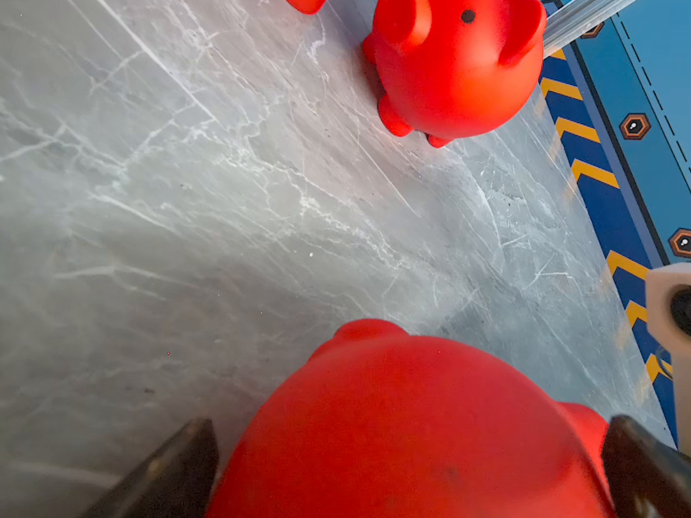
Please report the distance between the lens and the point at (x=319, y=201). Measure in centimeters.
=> 19.2 cm.
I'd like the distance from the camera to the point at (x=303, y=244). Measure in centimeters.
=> 17.9 cm.
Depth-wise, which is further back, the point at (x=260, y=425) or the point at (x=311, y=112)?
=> The point at (x=311, y=112).
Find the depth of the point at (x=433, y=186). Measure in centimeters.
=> 26.8 cm.
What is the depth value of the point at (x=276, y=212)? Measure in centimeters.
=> 17.4 cm.
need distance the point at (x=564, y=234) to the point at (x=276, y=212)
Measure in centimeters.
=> 41.0 cm.
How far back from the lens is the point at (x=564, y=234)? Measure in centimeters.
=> 45.4 cm.
